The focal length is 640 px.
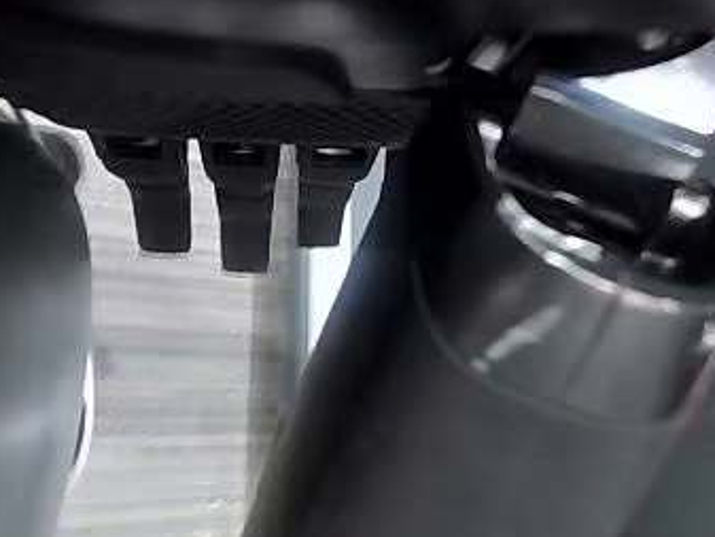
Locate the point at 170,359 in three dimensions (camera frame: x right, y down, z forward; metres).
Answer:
(-0.188, 0.091, 0.633)

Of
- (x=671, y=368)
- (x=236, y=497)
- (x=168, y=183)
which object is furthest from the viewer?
(x=236, y=497)

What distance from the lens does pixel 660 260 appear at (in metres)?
0.063

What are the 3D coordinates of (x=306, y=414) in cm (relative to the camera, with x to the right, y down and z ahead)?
(-0.7, 2.0, 8.6)

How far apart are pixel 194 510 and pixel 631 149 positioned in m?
0.648

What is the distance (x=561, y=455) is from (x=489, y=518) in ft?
0.040

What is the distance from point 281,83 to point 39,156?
13.6cm

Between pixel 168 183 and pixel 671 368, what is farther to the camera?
pixel 168 183

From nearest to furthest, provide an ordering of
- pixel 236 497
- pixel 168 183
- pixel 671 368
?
pixel 671 368 → pixel 168 183 → pixel 236 497

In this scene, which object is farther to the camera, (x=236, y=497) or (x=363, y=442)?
(x=236, y=497)

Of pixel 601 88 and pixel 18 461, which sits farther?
pixel 18 461

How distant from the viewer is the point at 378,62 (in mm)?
63

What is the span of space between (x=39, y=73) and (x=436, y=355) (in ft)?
0.166

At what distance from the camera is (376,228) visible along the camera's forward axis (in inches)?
3.04

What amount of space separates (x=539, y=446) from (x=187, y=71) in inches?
2.04

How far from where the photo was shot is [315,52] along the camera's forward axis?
61 mm

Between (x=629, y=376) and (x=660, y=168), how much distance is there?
20mm

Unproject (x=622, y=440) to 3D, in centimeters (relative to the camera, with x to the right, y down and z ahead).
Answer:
(2.6, 1.7, 6.4)

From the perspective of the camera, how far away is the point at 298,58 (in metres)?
0.062

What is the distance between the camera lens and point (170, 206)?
13.0cm

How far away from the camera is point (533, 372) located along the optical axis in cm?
6.2

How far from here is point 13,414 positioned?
0.142 meters

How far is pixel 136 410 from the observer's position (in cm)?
60.7
